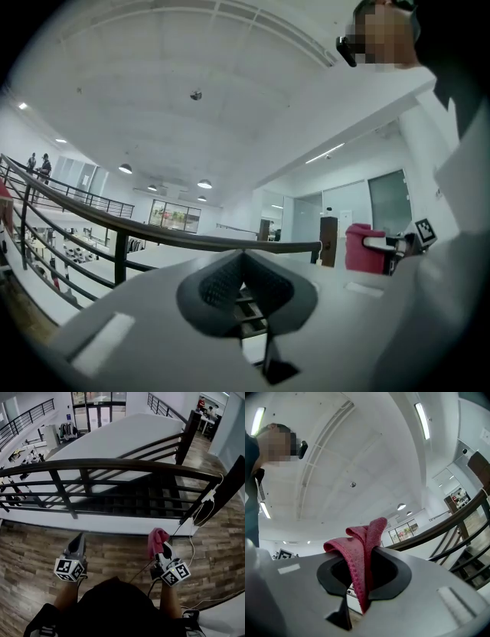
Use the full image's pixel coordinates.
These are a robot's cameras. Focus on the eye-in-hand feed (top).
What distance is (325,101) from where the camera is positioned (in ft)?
3.56

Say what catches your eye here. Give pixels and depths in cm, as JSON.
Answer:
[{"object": "handrail", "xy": [192, 240], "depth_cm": 52.8}]

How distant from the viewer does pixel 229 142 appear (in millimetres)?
3413

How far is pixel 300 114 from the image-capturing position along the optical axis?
157.9 cm

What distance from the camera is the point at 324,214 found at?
8.884ft

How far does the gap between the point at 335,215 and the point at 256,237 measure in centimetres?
209.5

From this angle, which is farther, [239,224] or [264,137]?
[239,224]

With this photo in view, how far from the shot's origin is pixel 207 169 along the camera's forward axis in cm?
486.8

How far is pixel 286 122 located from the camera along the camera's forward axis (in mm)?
1913

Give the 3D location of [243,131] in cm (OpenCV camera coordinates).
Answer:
(1.7, -175.4, 294.9)

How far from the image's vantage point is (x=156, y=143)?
3.42 metres

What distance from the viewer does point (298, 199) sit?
12.427 feet

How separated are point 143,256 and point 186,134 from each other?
3340 mm

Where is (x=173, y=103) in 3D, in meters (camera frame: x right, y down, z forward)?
(-1.663, -2.206, 2.116)

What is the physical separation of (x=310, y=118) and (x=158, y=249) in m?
3.05

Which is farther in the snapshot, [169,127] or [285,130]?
[169,127]

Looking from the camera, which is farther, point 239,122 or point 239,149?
point 239,149

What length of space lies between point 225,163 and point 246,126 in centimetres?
189.7
